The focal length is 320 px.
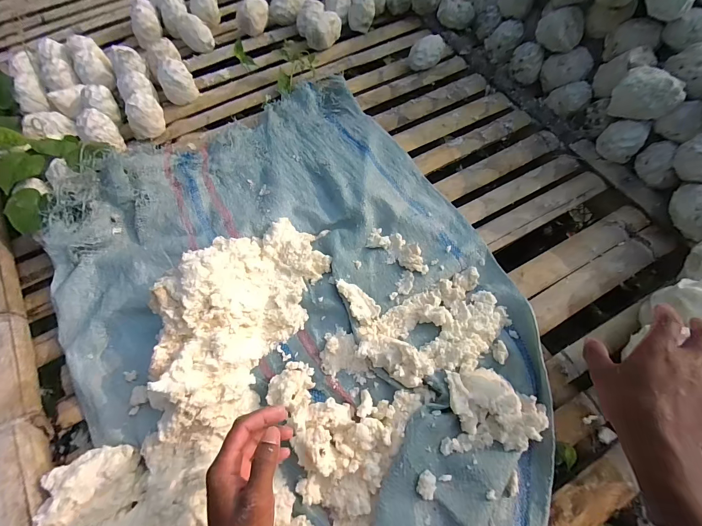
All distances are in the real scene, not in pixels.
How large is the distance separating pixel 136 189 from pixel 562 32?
828 millimetres

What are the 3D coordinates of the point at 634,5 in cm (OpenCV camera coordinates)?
(49.7, -45.0, 56.8)

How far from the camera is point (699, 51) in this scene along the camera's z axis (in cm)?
49.0

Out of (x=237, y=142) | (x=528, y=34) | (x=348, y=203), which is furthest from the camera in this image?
(x=528, y=34)

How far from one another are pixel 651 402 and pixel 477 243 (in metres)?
0.305

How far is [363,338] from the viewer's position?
473 mm

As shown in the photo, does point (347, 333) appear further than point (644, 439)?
Yes

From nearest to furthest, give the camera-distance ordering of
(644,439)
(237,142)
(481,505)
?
(644,439)
(481,505)
(237,142)

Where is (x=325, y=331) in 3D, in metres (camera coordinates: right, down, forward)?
(-0.040, 0.105, 0.498)

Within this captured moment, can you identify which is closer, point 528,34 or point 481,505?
point 481,505

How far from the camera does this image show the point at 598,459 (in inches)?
16.84

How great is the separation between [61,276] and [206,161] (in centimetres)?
30.2

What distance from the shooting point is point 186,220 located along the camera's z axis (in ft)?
1.870

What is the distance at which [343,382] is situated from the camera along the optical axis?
47.1 centimetres

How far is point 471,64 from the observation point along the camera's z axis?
0.746 m

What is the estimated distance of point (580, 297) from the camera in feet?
1.687

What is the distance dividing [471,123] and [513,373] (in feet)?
1.603

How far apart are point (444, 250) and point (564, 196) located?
254mm

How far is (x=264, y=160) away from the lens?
2.081 ft

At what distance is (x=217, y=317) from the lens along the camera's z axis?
18.04 inches

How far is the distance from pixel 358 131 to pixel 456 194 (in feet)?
0.763

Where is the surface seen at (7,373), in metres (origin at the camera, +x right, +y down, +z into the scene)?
(-0.467, 0.149, 0.441)

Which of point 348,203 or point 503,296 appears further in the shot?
point 348,203
